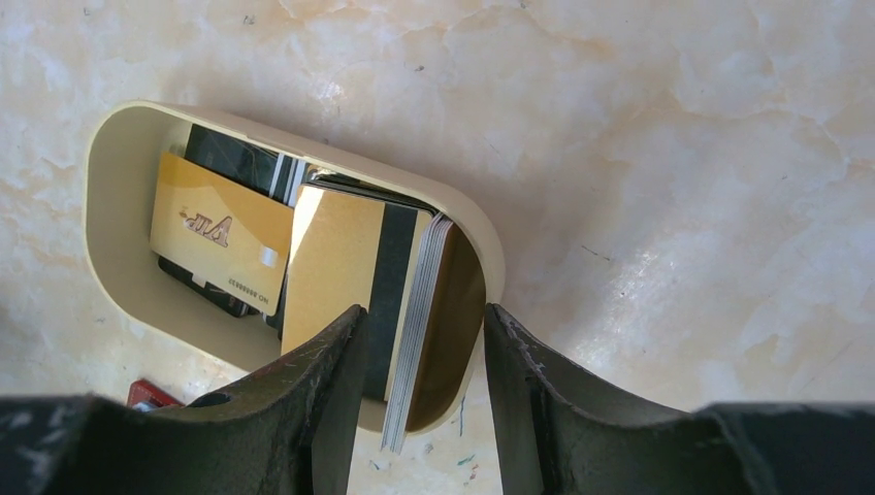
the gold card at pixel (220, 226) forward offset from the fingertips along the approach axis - 65mm.
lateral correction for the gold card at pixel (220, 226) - 99mm to the left.
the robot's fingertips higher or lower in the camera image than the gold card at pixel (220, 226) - Lower.
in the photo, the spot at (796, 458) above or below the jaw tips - Below.
